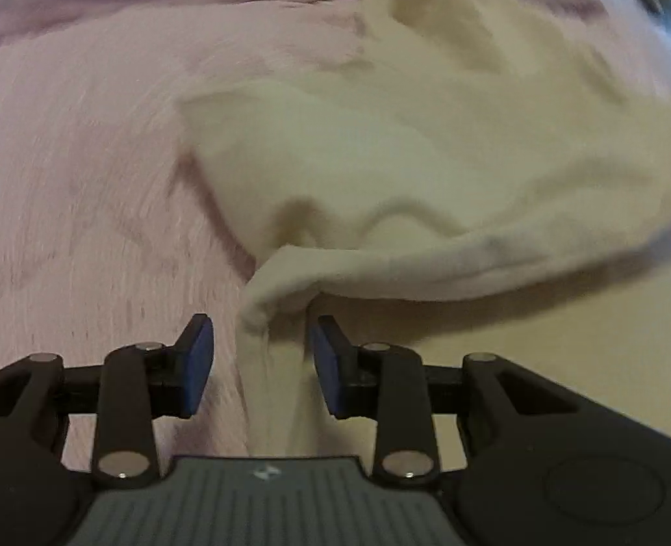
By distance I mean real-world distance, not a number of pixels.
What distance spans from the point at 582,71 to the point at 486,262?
0.720ft

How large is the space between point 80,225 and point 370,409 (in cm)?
16.4

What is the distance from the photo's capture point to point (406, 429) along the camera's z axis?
0.075 meters

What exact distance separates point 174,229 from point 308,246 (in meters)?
0.062

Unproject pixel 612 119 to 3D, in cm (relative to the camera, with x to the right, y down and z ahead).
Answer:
(18.9, -9.4, 27.4)

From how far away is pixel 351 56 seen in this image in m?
0.289

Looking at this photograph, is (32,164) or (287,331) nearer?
(287,331)

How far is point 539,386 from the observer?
87 mm

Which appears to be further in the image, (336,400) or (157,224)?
(157,224)

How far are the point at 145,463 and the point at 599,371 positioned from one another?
0.595 feet

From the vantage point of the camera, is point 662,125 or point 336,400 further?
point 662,125

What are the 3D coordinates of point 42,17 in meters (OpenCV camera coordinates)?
(-0.233, -0.205, 0.299)

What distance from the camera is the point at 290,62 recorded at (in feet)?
0.914

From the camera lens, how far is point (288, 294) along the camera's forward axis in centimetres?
16.4

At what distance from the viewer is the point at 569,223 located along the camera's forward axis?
197 millimetres

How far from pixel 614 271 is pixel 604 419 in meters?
0.165

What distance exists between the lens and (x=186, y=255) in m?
0.195

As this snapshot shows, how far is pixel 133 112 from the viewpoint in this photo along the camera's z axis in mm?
244

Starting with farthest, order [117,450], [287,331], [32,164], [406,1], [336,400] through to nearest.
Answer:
[406,1] > [32,164] > [287,331] > [336,400] > [117,450]

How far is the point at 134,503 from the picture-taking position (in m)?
0.054

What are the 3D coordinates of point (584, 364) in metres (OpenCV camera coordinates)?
(0.105, 0.040, 0.181)

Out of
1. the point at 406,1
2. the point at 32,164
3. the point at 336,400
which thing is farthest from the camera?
the point at 406,1

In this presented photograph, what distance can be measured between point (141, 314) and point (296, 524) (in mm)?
143
